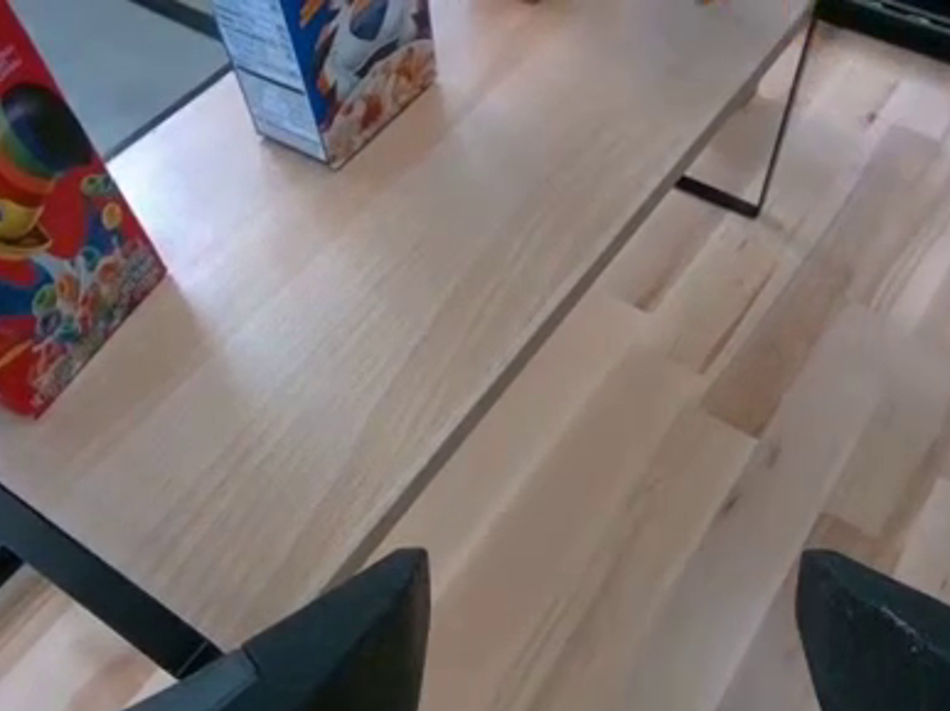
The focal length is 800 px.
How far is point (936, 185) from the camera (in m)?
0.524
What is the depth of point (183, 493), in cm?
24.5
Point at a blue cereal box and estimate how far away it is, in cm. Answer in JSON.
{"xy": [335, 57], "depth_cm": 28.8}
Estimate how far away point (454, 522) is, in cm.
40.3
